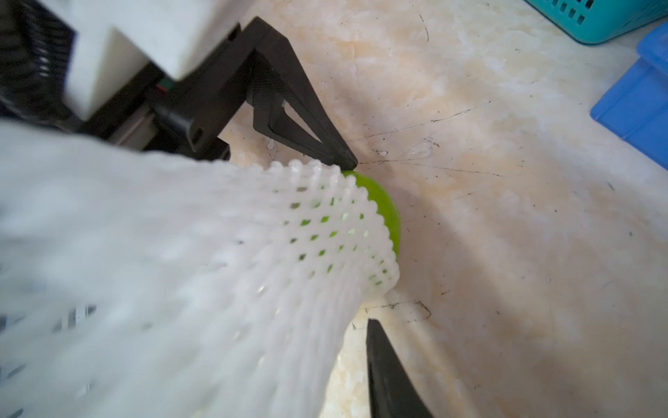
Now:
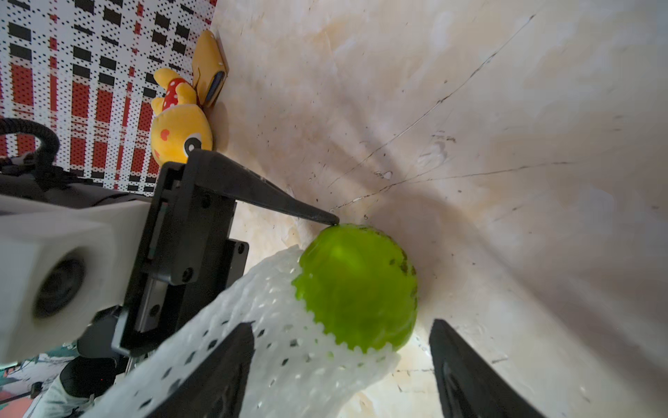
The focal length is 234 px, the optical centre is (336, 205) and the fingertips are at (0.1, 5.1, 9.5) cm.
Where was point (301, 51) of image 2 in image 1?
[324, 44]
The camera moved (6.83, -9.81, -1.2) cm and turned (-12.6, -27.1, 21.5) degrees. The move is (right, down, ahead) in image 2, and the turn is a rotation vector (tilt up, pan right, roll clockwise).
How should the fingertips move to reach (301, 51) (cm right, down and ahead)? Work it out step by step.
Match in image 1: (324, 44)
Lens distortion: small
With the camera's turn undone = (324, 44) rotated by (12.6, 27.1, -21.5) degrees = (360, -55)
Parallax in y = -55 - 51 = -106 px
Pixels from centre = -55 - 205 = -260 px
Depth = (focal length * move down - pixels from centre * move ahead) / parallax = (234 * (-9.81) - (-260) * (-1.2)) / (-106) = (-2295.54 - 312) / (-106) = -2607.54 / (-106) = 24.6 cm
Right of the camera: about -3.6 cm
Down from the camera: about -15.2 cm
Offset = (right, down, depth) - fingertips = (-3.6, -15.2, 24.6) - (0.1, 5.1, 9.5) = (-3.7, -20.3, 15.1) cm
Is that point where the fingertips would close? no
